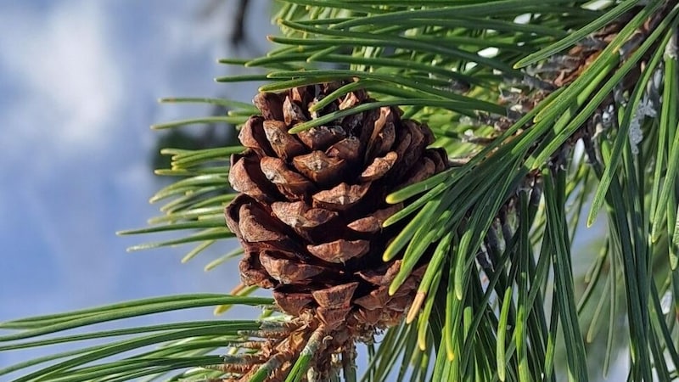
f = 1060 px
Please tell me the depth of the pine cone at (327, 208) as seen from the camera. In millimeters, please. 244 millimeters
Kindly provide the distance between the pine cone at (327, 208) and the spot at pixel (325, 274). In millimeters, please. 16 millimeters
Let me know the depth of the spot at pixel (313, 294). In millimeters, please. 244 millimeters
